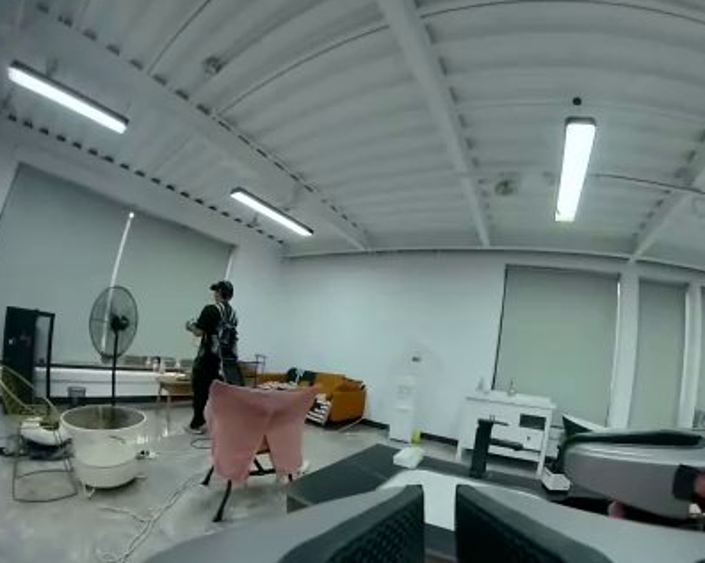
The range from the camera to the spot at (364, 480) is 0.62 m.
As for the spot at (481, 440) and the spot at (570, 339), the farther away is the spot at (570, 339).
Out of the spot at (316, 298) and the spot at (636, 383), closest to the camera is the spot at (636, 383).
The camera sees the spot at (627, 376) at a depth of 1.91 m.
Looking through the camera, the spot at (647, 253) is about 2.03 m away.
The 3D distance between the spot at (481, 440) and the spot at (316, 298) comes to 4.32 m.
